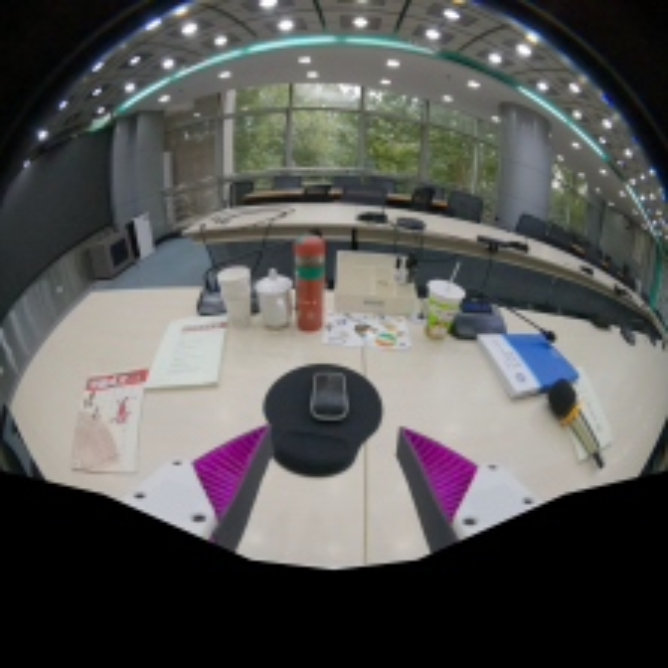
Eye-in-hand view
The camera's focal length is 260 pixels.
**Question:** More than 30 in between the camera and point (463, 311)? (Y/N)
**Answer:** N

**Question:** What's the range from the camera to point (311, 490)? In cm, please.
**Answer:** 32.4 cm

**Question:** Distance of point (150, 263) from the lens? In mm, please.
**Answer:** 3152 mm

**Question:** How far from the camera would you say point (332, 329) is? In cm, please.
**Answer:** 64.3 cm

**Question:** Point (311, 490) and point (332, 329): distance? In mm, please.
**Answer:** 397 mm

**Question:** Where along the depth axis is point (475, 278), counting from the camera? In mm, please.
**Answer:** 2529 mm

